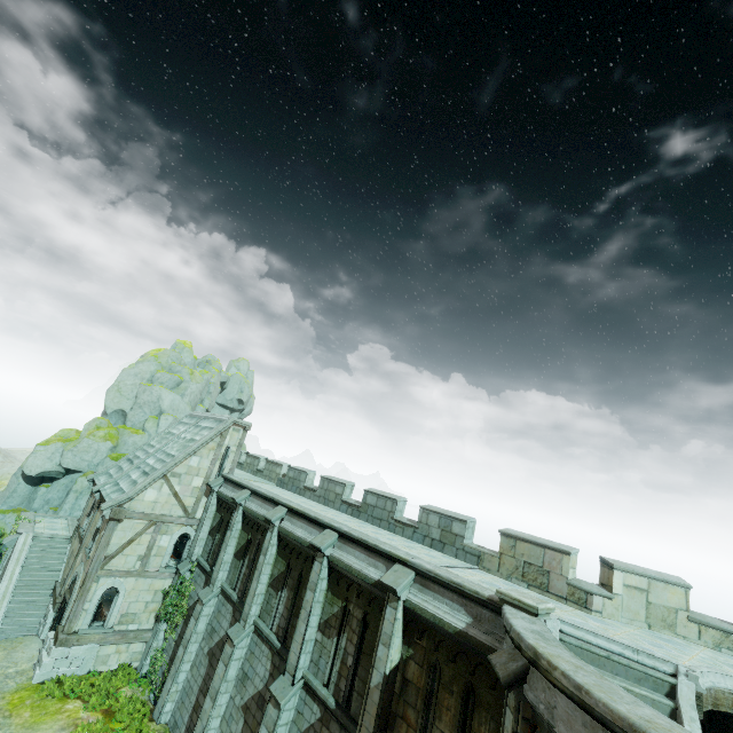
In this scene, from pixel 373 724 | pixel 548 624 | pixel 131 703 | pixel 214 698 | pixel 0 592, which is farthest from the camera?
pixel 0 592

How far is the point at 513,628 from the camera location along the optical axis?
6.80 meters

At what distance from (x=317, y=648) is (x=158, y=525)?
1239 cm

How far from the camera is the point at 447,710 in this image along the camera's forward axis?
8656 millimetres

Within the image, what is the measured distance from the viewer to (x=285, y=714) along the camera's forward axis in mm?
11445

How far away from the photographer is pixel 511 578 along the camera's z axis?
11945 millimetres

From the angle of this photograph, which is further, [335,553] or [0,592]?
[0,592]

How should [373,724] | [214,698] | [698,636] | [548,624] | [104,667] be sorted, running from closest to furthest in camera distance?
1. [548,624]
2. [373,724]
3. [698,636]
4. [214,698]
5. [104,667]

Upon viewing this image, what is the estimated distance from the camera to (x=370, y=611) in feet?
36.6

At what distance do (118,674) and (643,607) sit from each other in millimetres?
22053

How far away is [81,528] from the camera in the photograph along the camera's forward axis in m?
22.7

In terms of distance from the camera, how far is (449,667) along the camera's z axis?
898cm

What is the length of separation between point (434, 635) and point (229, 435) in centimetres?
1688

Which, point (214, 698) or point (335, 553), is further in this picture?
point (214, 698)

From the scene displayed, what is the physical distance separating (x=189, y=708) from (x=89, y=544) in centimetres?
1004

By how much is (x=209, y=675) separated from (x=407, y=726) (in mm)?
10493

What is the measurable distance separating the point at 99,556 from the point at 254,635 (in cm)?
954

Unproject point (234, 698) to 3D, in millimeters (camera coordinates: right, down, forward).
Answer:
(-4949, 12404, 13711)

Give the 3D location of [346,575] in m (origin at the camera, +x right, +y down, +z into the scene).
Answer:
(-0.67, 6.97, 12.22)

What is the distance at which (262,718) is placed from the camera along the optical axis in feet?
38.3

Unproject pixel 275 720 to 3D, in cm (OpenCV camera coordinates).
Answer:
(-281, 1093, 1130)

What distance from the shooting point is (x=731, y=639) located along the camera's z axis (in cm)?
980

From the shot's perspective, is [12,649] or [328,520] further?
[12,649]
